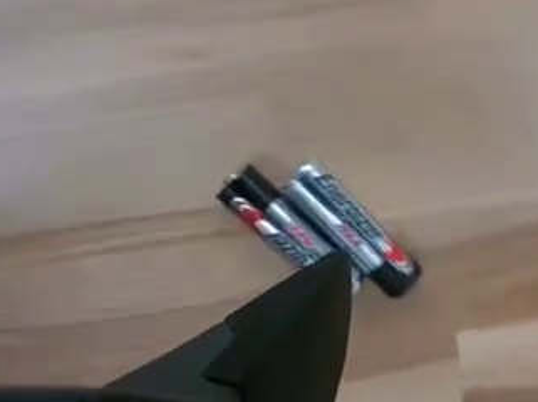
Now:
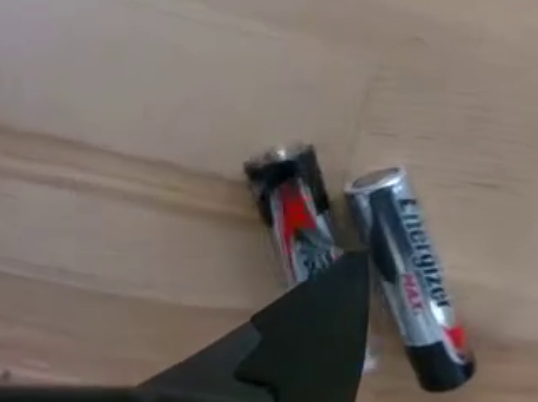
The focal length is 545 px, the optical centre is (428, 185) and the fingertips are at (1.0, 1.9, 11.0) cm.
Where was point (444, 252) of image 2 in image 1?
[370, 201]
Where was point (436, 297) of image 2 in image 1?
[369, 232]
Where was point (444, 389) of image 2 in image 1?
[403, 292]
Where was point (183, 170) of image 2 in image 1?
[184, 212]
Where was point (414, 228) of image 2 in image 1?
[334, 192]
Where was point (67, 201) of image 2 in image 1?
[119, 260]
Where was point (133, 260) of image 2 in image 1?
[177, 282]
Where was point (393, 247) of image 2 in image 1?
[324, 209]
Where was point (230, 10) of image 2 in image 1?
[165, 102]
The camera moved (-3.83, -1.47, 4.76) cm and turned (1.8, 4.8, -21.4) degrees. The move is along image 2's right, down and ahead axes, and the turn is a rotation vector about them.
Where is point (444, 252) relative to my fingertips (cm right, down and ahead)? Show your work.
Same point in image 1: (370, 201)
Lens distortion: small
With the camera's turn undone = (370, 201) rotated by (-1.8, -4.8, 21.4) degrees = (319, 187)
Parallax in x = 319 - 444 = -125 px
Pixels from centre = 319 - 428 = -109 px
Depth = (focal length * move right - pixels from centre * move ahead) / parallax = (545 * (-3.83) - (-109) * 4.76) / (-125) = (-2087.35 - (-518.84)) / (-125) = -1568.51 / (-125) = 12.5 cm
Right of the camera = (x - centre x) * depth / focal length = (444 - 428) * 12.5 / 545 = 0.4 cm
Down from the camera = (y - centre y) * depth / focal length = (252 - 185) * 12.5 / 545 = 1.5 cm
From the fingertips = (right, down, depth) - fingertips = (0.4, 1.5, 12.5) - (1.0, 1.9, 11.0) = (-0.6, -0.4, 1.5) cm
Between the fingers? no
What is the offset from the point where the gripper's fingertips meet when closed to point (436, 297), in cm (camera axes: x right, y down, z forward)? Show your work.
Same point in image 1: (369, 232)
Lens distortion: small
With the camera's turn undone = (369, 232) rotated by (-1.8, -4.8, 21.4) degrees = (307, 216)
Parallax in x = 307 - 436 = -129 px
Pixels from centre = 307 - 428 = -121 px
Depth = (focal length * move right - pixels from centre * move ahead) / parallax = (545 * (-3.83) - (-121) * 4.76) / (-129) = (-2087.35 - (-575.96)) / (-129) = -1511.39 / (-129) = 11.7 cm
Right of the camera = (x - centre x) * depth / focal length = (436 - 428) * 11.7 / 545 = 0.2 cm
Down from the camera = (y - centre y) * depth / focal length = (297 - 185) * 11.7 / 545 = 2.4 cm
From the fingertips = (right, down, depth) - fingertips = (0.2, 2.4, 11.7) - (1.0, 1.9, 11.0) = (-0.8, 0.5, 0.7) cm
Between the fingers? maybe
